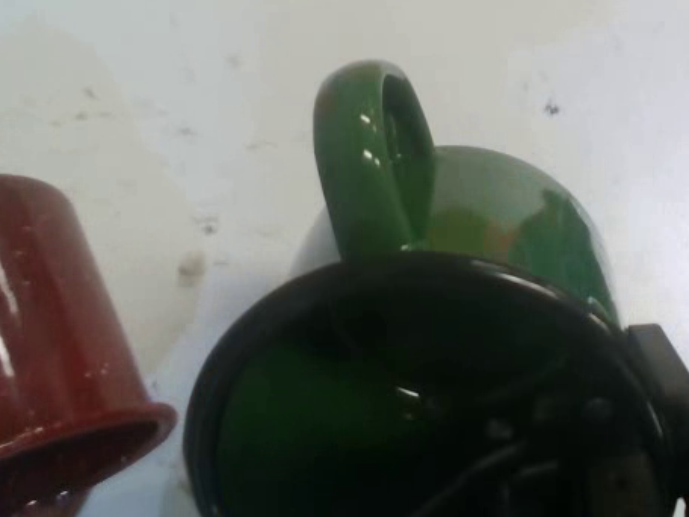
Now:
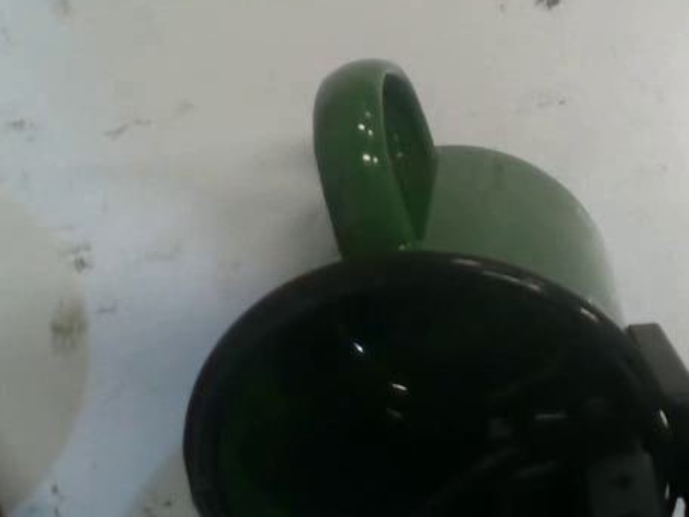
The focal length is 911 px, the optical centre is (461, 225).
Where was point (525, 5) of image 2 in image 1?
[536, 111]
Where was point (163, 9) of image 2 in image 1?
[299, 73]
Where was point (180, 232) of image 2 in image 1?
[281, 219]
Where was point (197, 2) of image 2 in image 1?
[322, 72]
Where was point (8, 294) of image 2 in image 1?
[153, 242]
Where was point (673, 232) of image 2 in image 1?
[613, 272]
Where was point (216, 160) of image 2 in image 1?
[315, 176]
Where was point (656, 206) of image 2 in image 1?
[604, 253]
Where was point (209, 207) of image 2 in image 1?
[304, 206]
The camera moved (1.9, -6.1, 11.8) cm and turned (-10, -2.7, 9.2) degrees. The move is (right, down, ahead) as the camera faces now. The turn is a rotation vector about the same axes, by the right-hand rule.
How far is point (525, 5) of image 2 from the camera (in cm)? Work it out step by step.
In image 1: (536, 111)
Lens distortion: small
Without the rotation = (536, 111) rotated by (10, 2.7, -9.2) degrees = (550, -71)
Parallax in y = -71 - 5 = -76 px
Pixels from centre = -71 - 225 = -296 px
Depth = (focal length * move down - pixels from centre * move ahead) / parallax = (911 * (-6.1) - (-296) * 11.8) / (-76) = (-5557.1 - (-3492.8)) / (-76) = -2064.3 / (-76) = 27.2 cm
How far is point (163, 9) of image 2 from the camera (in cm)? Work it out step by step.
In image 1: (299, 73)
Lens distortion: small
Without the rotation = (299, 73) rotated by (10, 2.7, -9.2) degrees = (301, -68)
Parallax in x = 301 - 163 = 138 px
Pixels from centre = 301 - 461 = -160 px
Depth = (focal length * move right - pixels from centre * move ahead) / parallax = (911 * 1.9 - (-160) * 11.8) / 138 = (1730.9 - (-1888)) / 138 = 3618.9 / 138 = 26.2 cm
